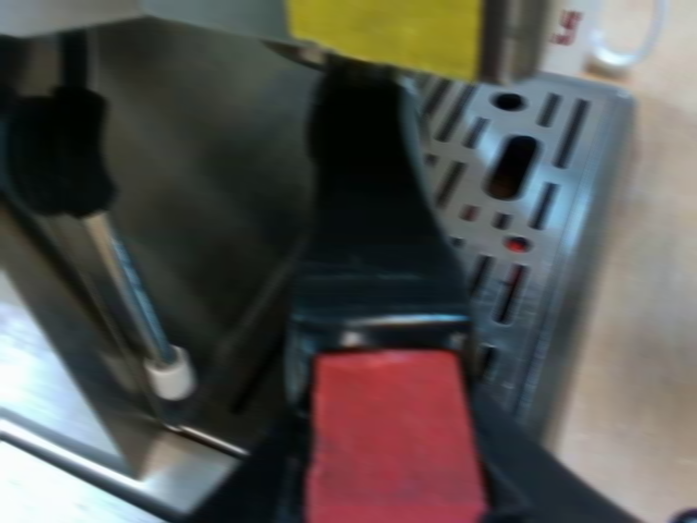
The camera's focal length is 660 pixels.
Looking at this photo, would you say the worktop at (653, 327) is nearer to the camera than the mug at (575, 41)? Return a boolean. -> True
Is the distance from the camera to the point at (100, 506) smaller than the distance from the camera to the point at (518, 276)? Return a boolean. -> True
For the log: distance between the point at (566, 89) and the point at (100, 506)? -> 32.2 cm.
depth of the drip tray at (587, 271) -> 29.7 cm.
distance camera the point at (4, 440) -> 25.1 cm.
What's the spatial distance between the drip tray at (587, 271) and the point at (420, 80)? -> 17.0 cm.
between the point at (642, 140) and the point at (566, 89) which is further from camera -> The point at (642, 140).
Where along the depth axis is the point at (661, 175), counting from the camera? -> 42.5 cm.
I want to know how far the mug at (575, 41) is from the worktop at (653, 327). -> 23.3 cm.
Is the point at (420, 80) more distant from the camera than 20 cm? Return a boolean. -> True
